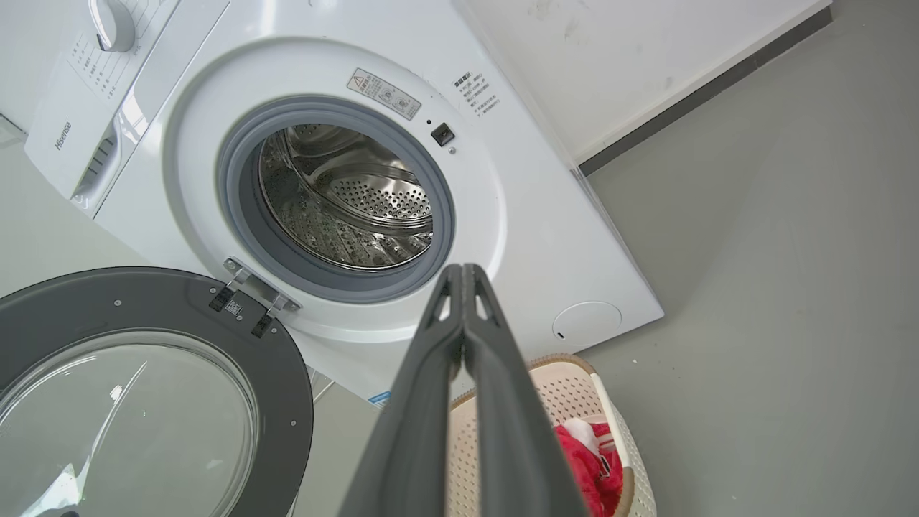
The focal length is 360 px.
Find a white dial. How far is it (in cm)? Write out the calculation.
Position in the image: (113, 38)
Edge pixels: (95, 25), (134, 25)
Size in pixels = 134 − 95 = 39 px
Actual size ≈ 4.1 cm
Distance from the camera = focal length × actual size ÷ size in pixels = 360 × 4.1 ÷ 39 = 37.8 cm
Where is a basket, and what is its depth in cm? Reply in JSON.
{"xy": [566, 379], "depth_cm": 54.9}
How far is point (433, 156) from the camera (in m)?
0.457
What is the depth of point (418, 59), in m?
0.371
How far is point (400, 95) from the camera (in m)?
0.412
